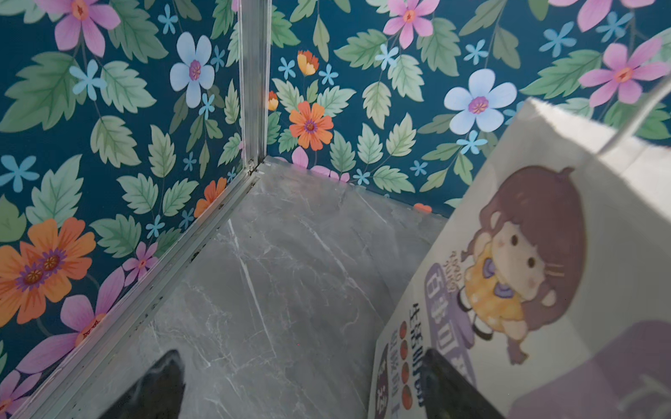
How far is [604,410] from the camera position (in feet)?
0.35

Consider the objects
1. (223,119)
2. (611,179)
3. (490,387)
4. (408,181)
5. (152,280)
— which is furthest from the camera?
(408,181)

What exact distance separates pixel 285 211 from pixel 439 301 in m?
0.30

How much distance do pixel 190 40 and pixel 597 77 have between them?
50.8 centimetres

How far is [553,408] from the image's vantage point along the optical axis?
12.4 cm

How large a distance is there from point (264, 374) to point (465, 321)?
210 millimetres

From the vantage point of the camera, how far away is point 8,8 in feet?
0.56

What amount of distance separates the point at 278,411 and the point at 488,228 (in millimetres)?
243

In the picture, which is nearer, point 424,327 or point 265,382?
point 424,327

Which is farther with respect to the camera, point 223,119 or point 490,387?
point 223,119

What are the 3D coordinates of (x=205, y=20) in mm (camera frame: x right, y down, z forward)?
(-172, -234, 353)

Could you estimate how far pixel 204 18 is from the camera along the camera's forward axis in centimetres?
34.9

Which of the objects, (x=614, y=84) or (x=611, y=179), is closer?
(x=611, y=179)

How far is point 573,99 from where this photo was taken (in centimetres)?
40.3

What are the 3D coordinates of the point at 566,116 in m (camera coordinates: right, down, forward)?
(0.111, -0.042, 0.150)

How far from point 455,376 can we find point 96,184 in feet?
1.15

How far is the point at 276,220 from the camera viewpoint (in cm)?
44.1

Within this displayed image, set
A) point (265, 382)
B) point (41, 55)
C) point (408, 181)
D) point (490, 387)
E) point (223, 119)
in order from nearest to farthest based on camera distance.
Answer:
point (490, 387), point (41, 55), point (265, 382), point (223, 119), point (408, 181)

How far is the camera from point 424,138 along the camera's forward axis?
18.92 inches

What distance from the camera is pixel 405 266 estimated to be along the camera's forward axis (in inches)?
16.97

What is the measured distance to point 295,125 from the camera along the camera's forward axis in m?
0.53

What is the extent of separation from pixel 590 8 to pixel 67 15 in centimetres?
52.6

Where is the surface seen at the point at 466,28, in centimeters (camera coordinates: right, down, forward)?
(16.8, -21.9, 38.3)
